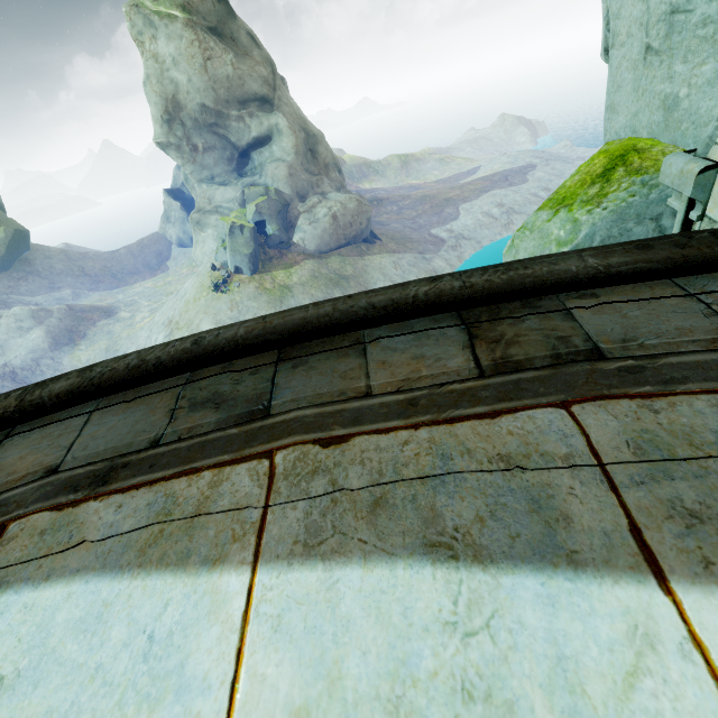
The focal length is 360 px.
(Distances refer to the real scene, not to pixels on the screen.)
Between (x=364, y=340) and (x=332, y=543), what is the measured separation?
38.1 inches

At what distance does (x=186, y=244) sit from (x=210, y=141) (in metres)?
21.7

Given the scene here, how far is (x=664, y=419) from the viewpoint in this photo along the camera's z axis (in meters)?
1.02

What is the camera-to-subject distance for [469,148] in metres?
76.1

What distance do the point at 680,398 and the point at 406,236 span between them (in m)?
40.4

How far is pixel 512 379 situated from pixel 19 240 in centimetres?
6745

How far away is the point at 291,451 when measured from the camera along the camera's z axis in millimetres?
1257

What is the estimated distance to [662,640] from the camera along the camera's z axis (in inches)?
26.0

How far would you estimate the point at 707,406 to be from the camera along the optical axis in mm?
1020

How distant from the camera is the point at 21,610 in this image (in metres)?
1.01

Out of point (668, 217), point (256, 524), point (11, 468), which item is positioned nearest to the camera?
point (256, 524)

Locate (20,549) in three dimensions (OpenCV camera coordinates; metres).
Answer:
(-1.12, 0.63, 1.19)

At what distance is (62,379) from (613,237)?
14.2 feet

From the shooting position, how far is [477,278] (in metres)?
1.78

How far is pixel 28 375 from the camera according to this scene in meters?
33.8

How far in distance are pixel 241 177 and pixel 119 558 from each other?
134ft

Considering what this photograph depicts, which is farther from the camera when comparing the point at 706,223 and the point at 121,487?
the point at 706,223

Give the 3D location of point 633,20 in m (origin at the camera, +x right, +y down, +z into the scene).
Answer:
(2.45, -3.03, 3.21)

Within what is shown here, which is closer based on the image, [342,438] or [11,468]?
[342,438]

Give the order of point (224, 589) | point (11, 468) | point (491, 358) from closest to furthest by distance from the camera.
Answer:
point (224, 589), point (491, 358), point (11, 468)

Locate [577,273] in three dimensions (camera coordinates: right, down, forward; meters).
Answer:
(0.98, -0.38, 1.60)

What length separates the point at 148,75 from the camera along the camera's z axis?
3234cm

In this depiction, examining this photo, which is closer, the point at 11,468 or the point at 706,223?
the point at 11,468
